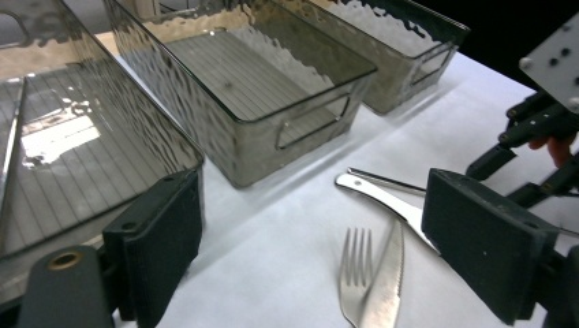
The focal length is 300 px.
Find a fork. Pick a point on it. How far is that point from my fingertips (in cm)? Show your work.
Where the fingertips would meet: at (314, 183), depth ≈ 11.4 cm
Fork: at (357, 256), depth ≈ 22.7 cm
Forward = object depth − fingertip depth = 22.7 − 11.4 = 11.3 cm
Right of the fingertips ≈ 4.2 cm
Down from the fingertips ≈ 6.3 cm
Total distance = √(forward² + right² + down²) = √(11.3² + 4.2² + 6.3²) = 13.6 cm
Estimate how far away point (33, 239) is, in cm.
19.4
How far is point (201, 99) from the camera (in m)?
0.222
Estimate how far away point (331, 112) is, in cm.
28.6
